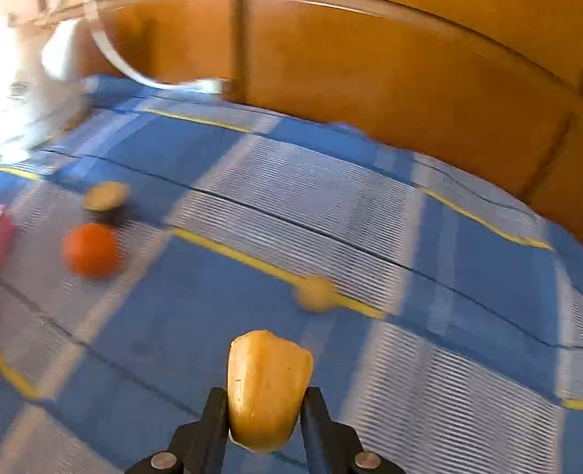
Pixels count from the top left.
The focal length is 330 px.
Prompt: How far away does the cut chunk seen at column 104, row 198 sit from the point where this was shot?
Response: 225 mm

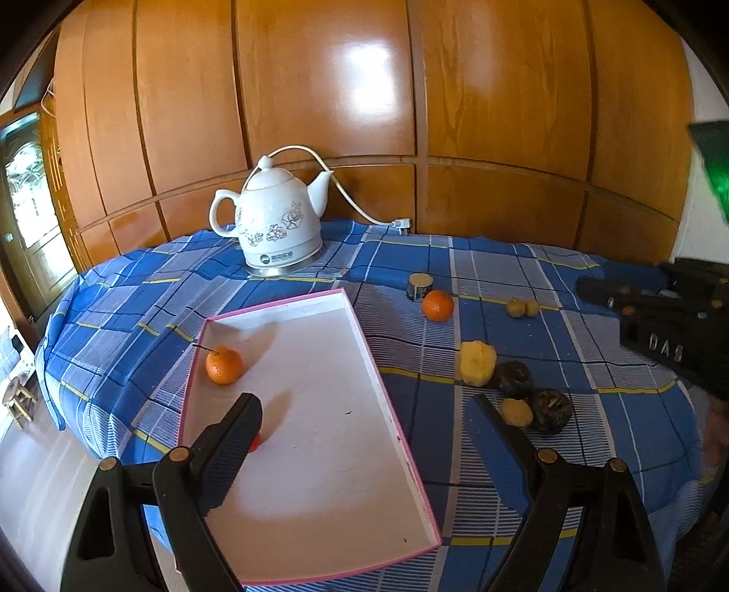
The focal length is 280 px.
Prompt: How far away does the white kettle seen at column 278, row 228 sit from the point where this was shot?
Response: 410 mm

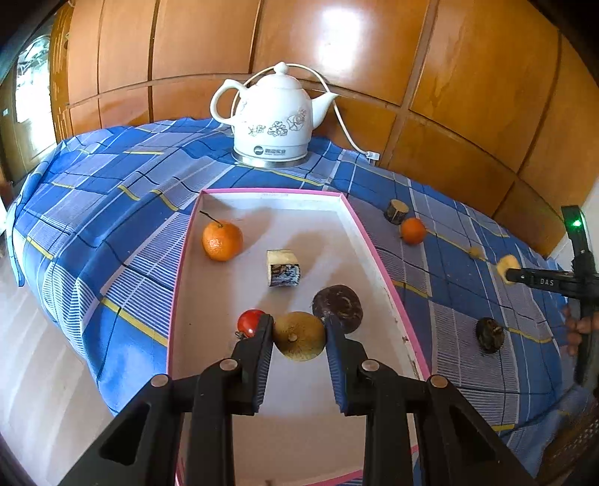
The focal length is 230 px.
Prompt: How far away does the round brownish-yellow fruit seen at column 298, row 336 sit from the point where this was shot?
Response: 102 mm

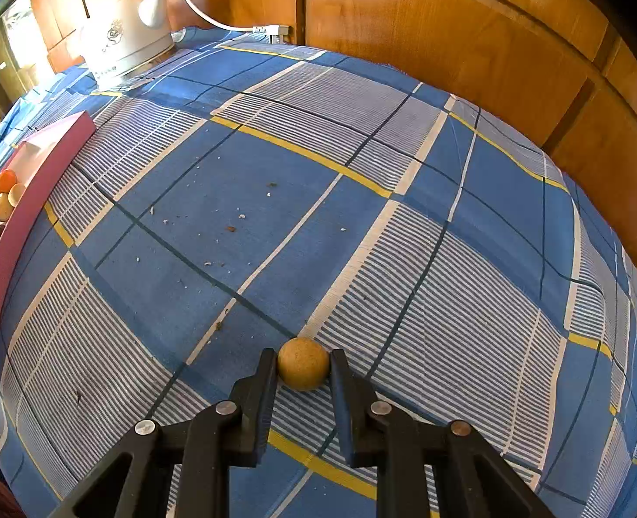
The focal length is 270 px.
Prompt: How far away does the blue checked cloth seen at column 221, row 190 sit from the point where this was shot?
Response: 163 mm

